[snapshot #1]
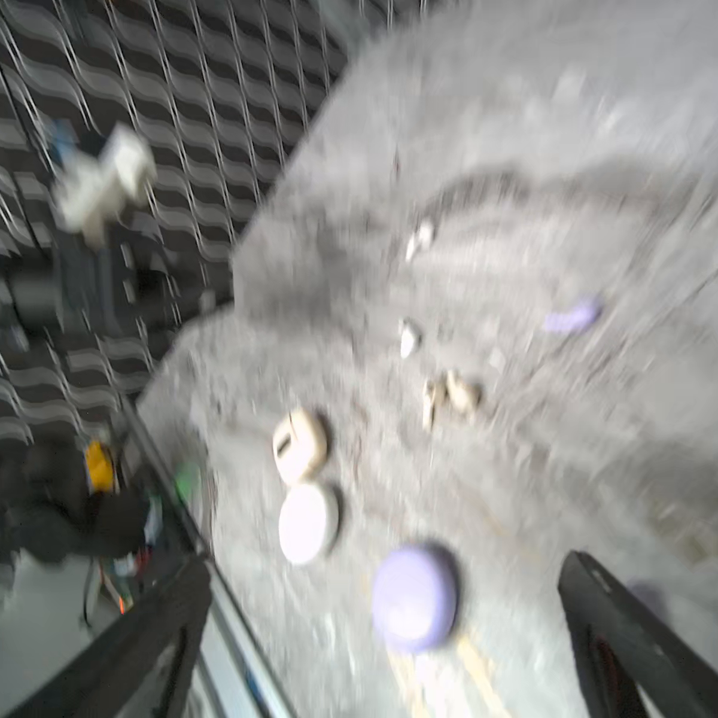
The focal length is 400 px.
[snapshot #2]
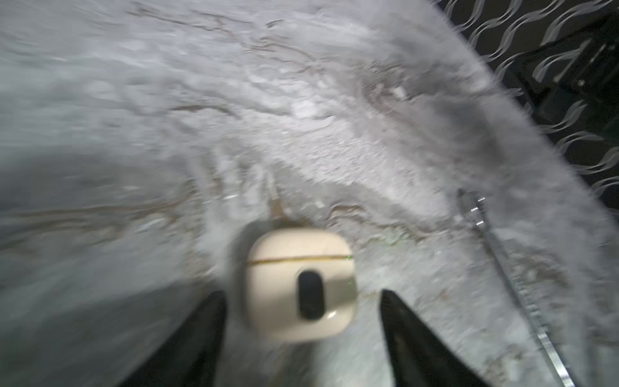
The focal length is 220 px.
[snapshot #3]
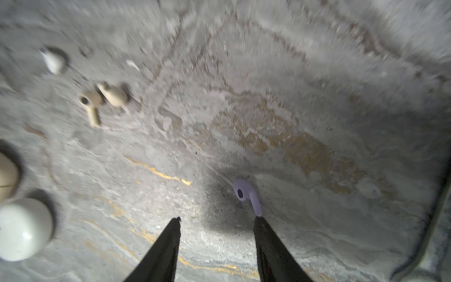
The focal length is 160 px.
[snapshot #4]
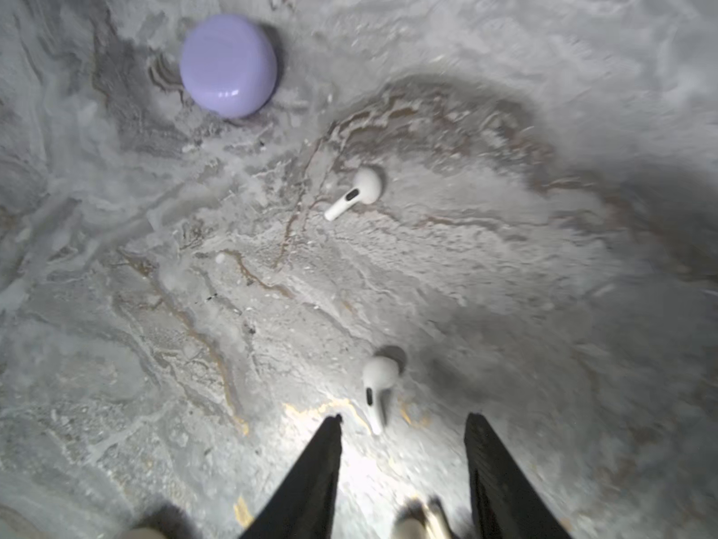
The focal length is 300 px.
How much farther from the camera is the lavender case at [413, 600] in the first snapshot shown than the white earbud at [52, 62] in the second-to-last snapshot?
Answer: 74 mm.
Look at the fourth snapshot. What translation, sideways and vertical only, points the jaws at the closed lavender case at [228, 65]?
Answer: 86 mm left, 102 mm up.
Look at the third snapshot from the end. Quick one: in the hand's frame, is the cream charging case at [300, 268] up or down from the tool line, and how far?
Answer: 16 mm up.
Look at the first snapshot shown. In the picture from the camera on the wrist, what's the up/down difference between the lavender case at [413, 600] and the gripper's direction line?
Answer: 126 mm down.
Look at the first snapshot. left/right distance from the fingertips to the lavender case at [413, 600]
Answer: 17 mm right.
